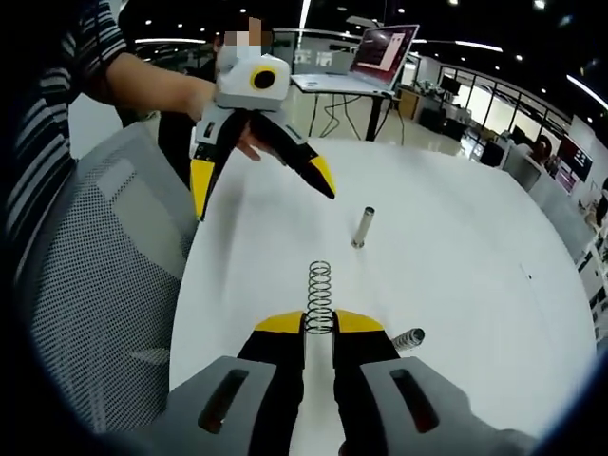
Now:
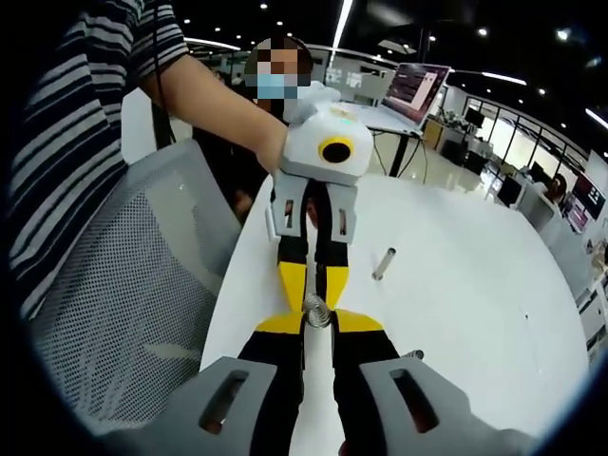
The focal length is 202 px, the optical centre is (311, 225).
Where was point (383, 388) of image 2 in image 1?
on the gripper
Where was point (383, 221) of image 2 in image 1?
[359, 184]
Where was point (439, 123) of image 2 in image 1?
[414, 92]
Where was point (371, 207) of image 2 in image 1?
[345, 171]
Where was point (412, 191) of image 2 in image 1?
[390, 152]
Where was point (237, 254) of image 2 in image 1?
[200, 237]
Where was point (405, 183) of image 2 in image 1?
[381, 146]
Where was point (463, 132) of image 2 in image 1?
[439, 100]
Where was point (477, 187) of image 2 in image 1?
[458, 153]
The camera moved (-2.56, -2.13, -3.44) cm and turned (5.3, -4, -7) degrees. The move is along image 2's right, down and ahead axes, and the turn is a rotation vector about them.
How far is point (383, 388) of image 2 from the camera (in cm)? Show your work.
In image 1: it moves with the camera, so can't triangulate
Depth ≈ 4.1 cm
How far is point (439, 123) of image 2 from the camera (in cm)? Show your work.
In image 1: (414, 92)
Lens distortion: too large to triangulate
Depth ≈ 368.0 cm
